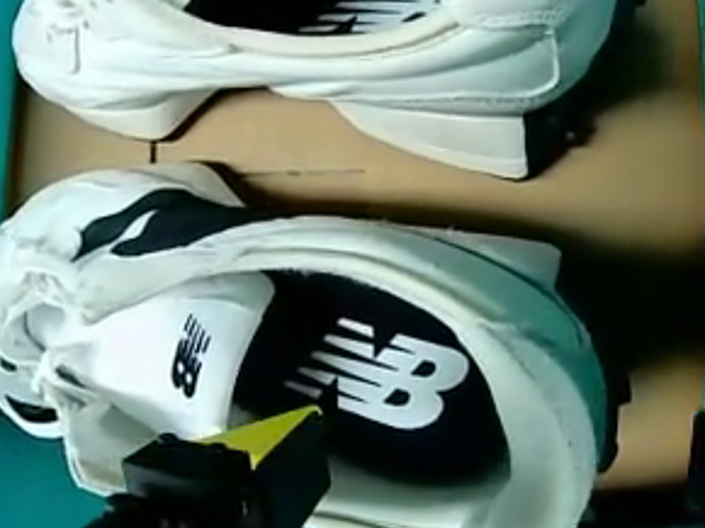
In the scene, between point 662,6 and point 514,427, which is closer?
point 514,427

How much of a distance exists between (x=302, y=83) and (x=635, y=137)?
124 millimetres

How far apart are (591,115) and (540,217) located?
1.75 inches

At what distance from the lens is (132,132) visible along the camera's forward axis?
9.03 inches

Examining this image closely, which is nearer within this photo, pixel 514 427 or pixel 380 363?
pixel 514 427

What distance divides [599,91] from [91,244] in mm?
197

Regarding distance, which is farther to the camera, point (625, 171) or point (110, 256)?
point (625, 171)

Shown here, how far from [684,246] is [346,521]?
0.153 m

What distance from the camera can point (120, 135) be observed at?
0.247m

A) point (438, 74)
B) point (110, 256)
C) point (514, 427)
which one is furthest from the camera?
point (110, 256)

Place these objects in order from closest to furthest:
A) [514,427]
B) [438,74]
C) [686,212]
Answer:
1. [514,427]
2. [438,74]
3. [686,212]

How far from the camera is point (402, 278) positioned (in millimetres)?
111

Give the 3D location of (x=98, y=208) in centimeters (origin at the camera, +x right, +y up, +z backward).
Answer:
(-10.2, 1.9, -18.3)

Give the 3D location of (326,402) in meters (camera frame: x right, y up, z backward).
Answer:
(-0.010, -0.044, -0.163)

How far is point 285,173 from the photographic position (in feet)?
0.709

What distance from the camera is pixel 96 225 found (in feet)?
0.578

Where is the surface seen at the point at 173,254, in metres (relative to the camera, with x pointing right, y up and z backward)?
(-0.047, 0.002, -0.128)

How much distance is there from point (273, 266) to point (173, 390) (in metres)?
0.049

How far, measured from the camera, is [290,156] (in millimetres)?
215

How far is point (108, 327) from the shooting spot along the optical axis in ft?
0.504

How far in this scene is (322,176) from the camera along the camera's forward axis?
0.210m

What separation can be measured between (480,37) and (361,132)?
0.109m

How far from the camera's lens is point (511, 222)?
18.5 cm
